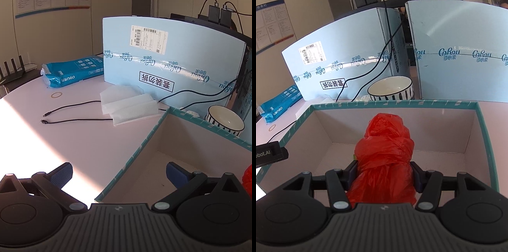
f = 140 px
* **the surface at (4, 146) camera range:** 0.293 m
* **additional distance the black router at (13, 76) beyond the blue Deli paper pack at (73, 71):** 0.432 m
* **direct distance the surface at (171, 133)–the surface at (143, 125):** 0.120 m
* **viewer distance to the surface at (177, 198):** 0.066 m
